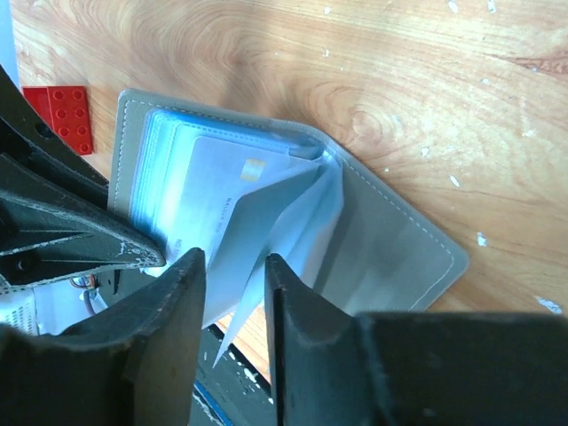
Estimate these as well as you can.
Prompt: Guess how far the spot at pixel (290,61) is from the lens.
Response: 16.9 cm

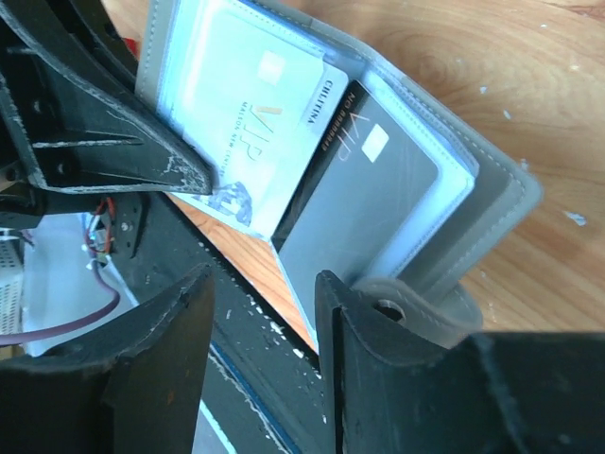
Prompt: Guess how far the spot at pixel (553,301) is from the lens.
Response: 15.8 cm

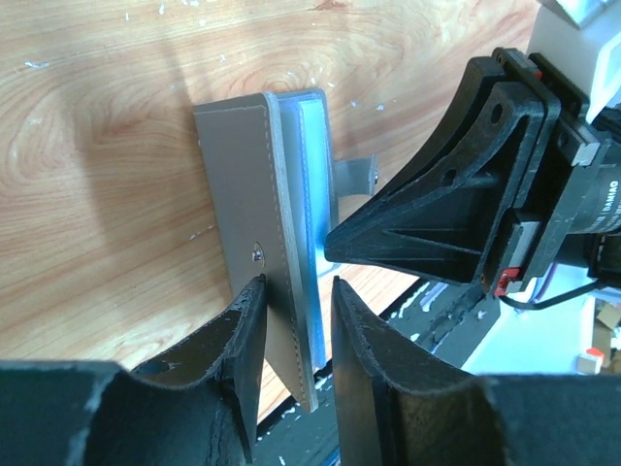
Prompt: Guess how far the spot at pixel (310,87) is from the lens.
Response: 22.4 cm

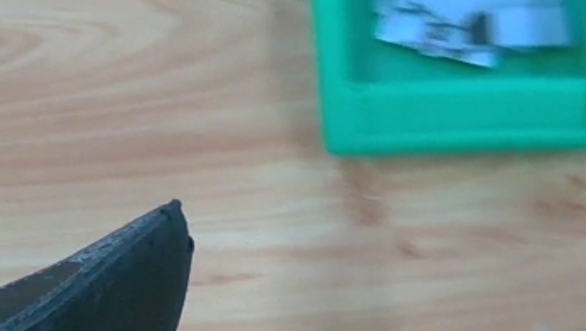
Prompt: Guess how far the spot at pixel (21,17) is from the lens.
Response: 36.6 cm

